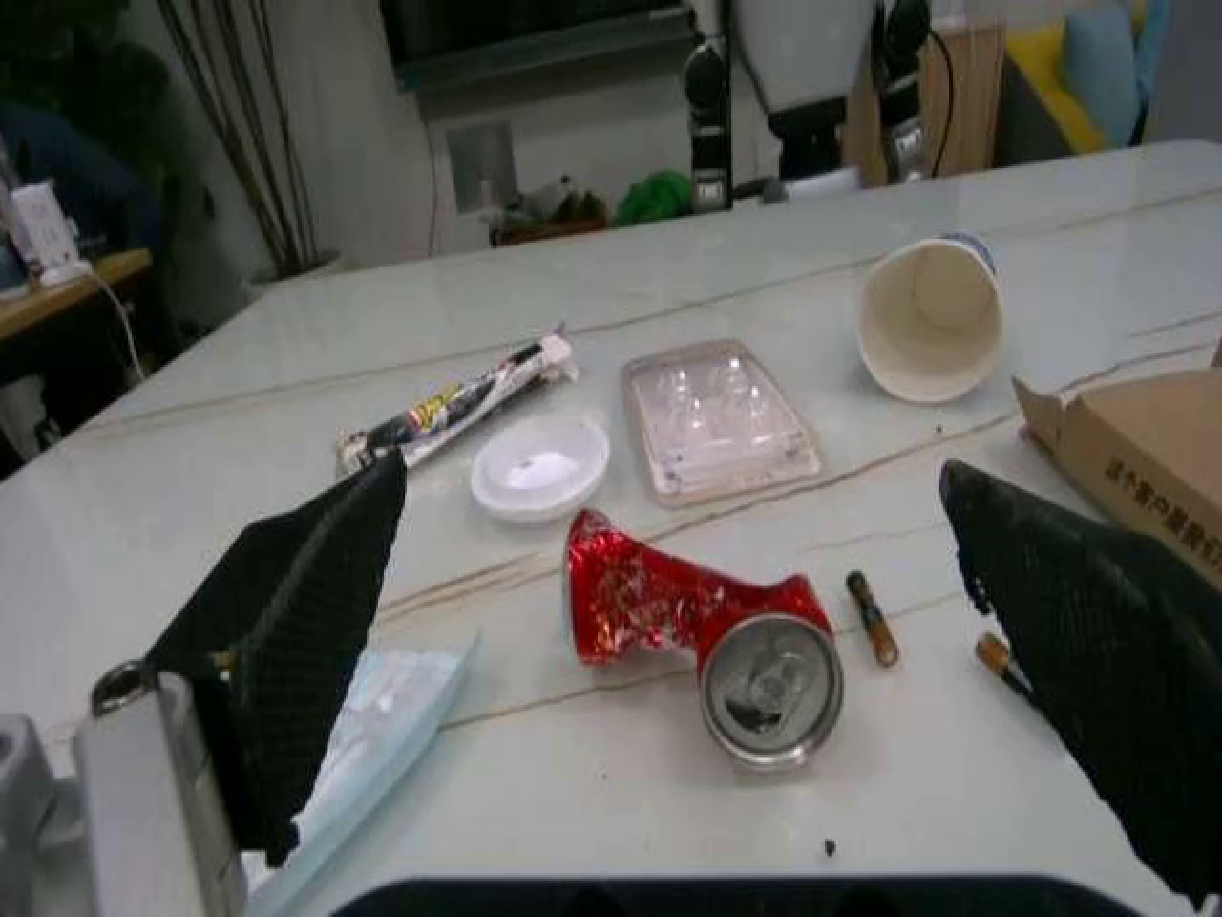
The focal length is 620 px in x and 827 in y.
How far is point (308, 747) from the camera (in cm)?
8.4
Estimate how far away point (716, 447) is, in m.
0.420
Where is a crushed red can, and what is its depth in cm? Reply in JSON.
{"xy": [770, 673], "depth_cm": 23.8}
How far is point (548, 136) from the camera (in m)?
2.448
